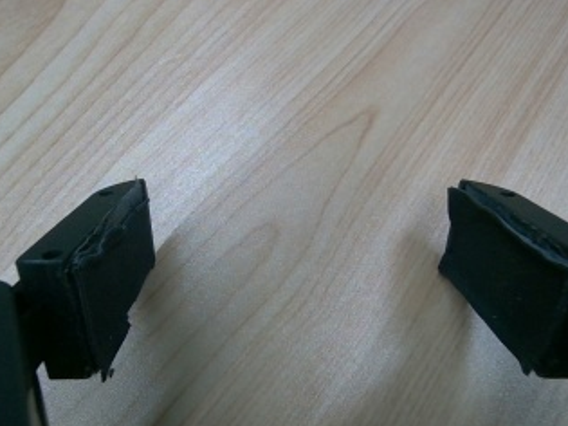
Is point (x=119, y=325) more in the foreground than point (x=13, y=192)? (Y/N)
Y

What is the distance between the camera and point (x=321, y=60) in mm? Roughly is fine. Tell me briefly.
The depth of point (x=321, y=60) is 131 mm.

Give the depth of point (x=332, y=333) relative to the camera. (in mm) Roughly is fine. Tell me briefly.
Along the camera's viewing axis, point (x=332, y=333) is 95 mm out.

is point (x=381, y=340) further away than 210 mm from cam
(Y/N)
N

